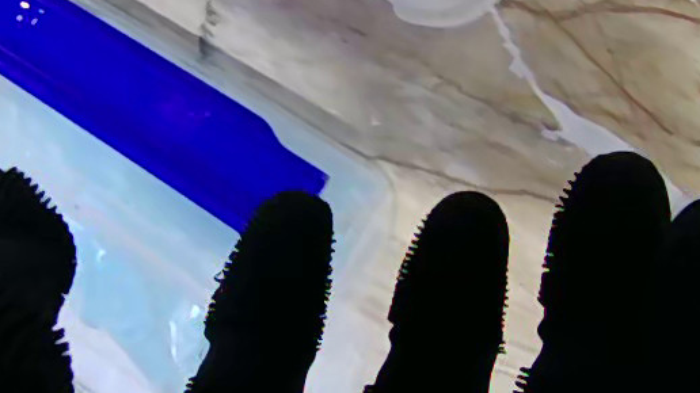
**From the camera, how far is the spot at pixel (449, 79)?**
I'd estimate 7.1 in.

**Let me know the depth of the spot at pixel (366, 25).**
Approximately 7.2 in.

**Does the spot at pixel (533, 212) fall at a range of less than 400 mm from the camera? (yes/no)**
yes

